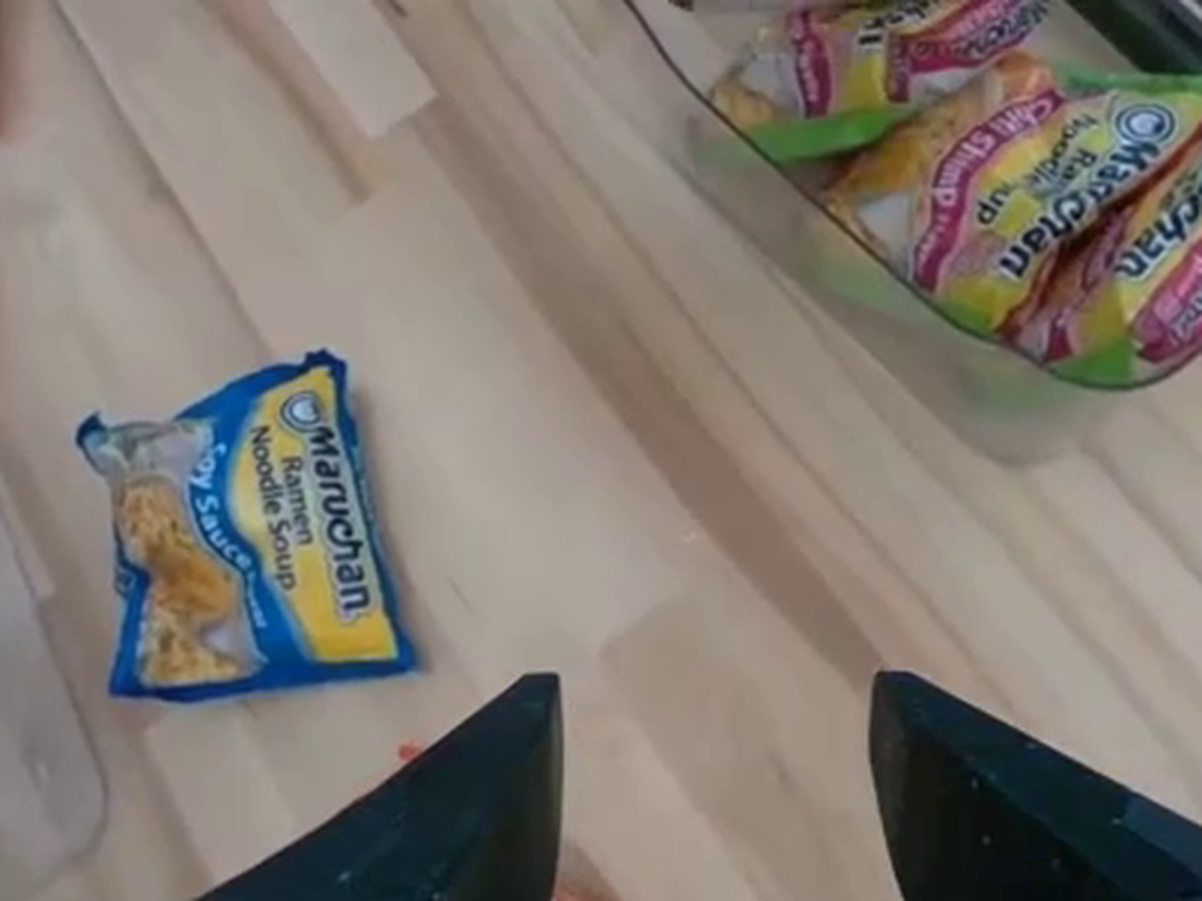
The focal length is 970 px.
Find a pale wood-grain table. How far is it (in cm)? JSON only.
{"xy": [675, 511], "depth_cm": 40.3}
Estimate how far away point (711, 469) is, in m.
0.405
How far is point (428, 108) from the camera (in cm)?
46.8
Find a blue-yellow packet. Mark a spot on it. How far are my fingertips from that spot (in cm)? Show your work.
Where the fingertips would meet: pixel (728, 708), depth: about 10.9 cm
Blue-yellow packet: pixel (240, 559), depth: about 37.8 cm
Forward = object depth - fingertip depth = 37.8 - 10.9 = 26.9 cm
Right of the fingertips: about -16.5 cm
Down from the fingertips: about -1.2 cm
Total distance = sqrt(forward^2 + right^2 + down^2) = sqrt(26.9^2 + (-16.5)^2 + (-1.2)^2) = 31.6 cm
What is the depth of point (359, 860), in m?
0.063
